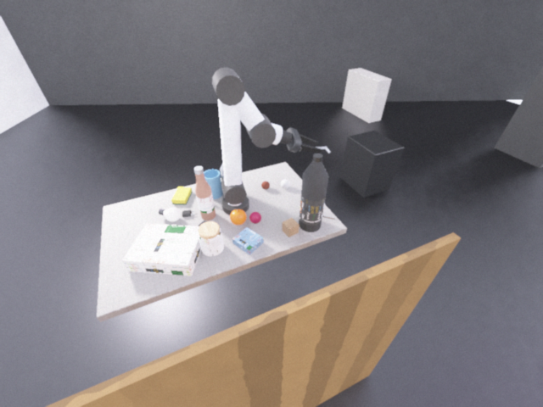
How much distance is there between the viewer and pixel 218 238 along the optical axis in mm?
898

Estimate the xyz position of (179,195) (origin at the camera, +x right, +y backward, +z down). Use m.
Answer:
(-0.403, -1.162, -0.035)

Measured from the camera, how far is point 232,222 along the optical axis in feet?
3.41

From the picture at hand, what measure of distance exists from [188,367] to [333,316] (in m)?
0.31

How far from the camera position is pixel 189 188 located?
1200 mm

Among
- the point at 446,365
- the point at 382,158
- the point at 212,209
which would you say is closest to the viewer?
the point at 212,209

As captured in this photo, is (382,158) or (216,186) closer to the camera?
(216,186)

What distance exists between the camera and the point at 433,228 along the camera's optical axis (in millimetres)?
1936

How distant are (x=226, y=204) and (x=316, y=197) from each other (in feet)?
1.27

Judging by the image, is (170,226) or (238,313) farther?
(238,313)

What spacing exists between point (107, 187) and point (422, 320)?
254.9 centimetres

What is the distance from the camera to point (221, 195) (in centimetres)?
118.9

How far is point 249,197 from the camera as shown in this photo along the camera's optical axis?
1187 mm

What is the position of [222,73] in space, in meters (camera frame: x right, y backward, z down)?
(-0.145, -0.789, -0.387)

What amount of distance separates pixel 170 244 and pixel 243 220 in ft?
0.90

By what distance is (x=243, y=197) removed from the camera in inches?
41.58

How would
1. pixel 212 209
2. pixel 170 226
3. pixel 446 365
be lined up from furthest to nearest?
1. pixel 446 365
2. pixel 212 209
3. pixel 170 226

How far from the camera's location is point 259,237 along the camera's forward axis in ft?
3.17

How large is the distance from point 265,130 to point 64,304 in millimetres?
1531

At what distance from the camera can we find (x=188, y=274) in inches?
34.22

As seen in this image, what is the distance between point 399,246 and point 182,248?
149.3cm

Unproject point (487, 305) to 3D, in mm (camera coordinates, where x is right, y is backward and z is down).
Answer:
(1202, -1478, 569)
